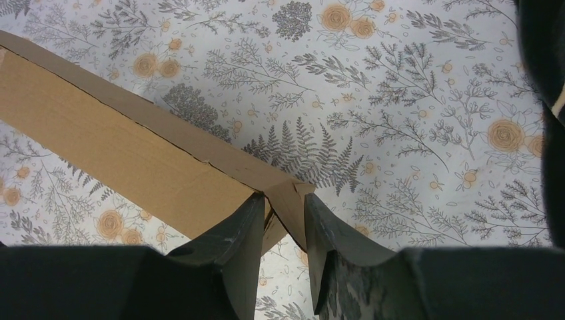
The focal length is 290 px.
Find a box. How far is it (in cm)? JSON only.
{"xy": [138, 148], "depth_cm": 20.4}
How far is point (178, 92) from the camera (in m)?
0.417
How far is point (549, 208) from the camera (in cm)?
32.0
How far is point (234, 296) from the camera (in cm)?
6.8
